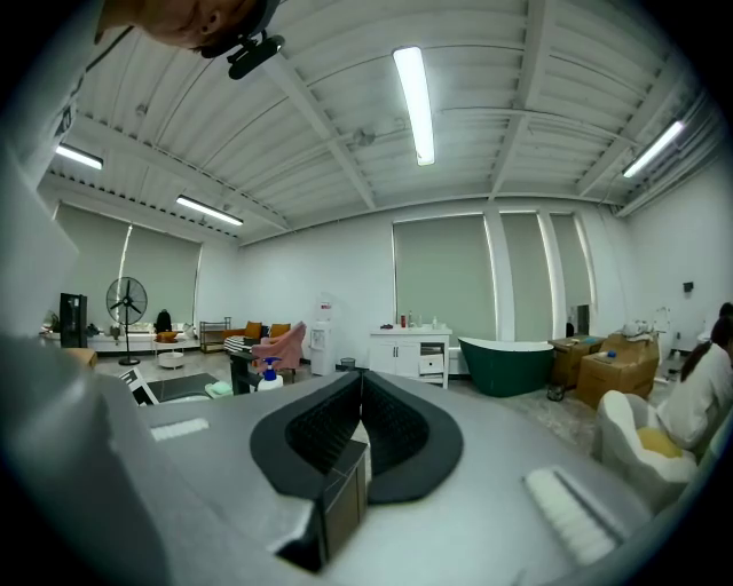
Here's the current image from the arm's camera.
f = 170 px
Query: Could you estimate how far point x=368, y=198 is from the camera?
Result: About 234.8 centimetres.
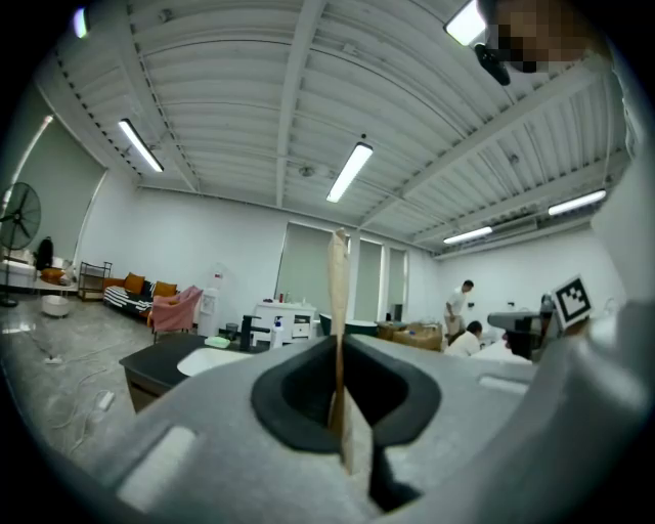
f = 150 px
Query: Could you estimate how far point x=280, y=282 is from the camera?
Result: About 297.2 centimetres.
